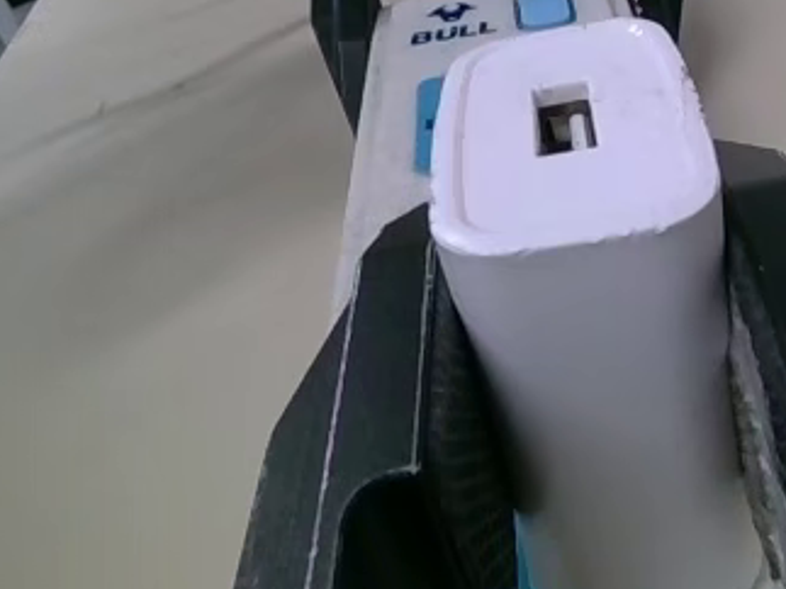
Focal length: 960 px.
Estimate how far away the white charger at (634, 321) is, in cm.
7.6
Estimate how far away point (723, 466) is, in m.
0.082
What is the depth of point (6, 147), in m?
0.303
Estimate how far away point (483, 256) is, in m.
0.069
